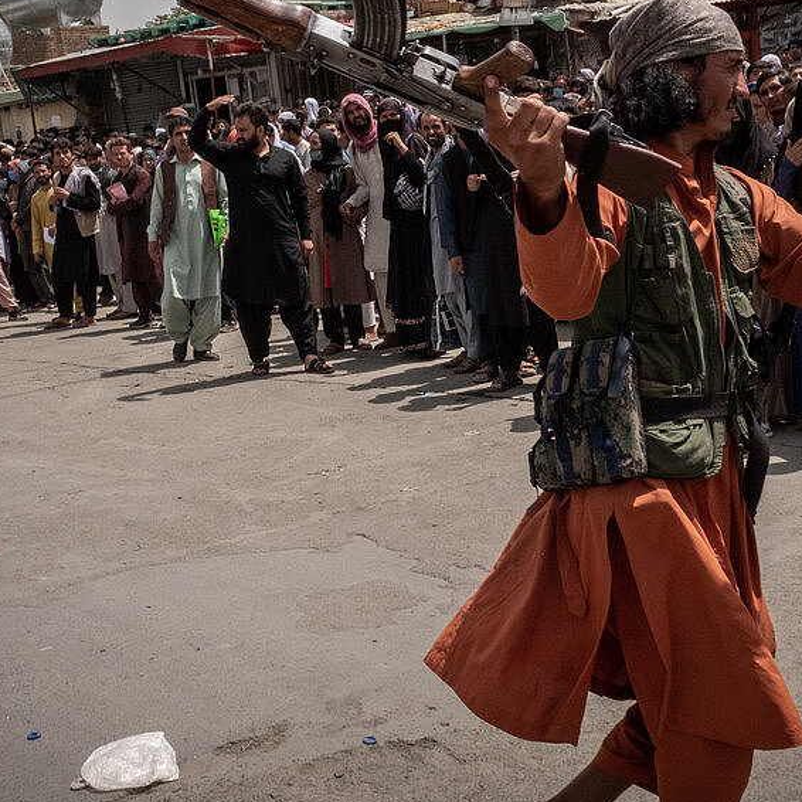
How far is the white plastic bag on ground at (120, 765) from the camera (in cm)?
368.8
